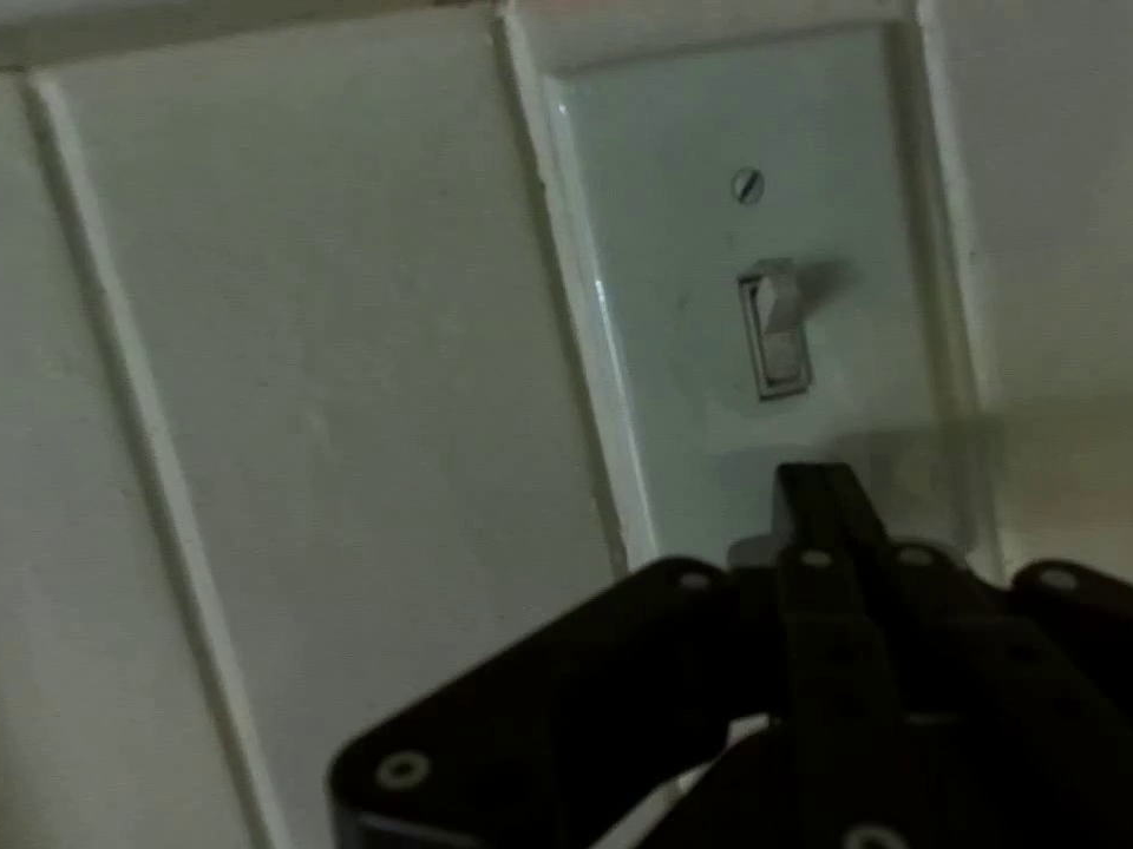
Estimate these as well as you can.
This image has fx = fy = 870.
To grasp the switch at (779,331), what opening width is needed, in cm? 1.2 cm
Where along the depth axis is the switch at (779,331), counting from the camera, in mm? 174 mm
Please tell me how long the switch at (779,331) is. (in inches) 1.1 in
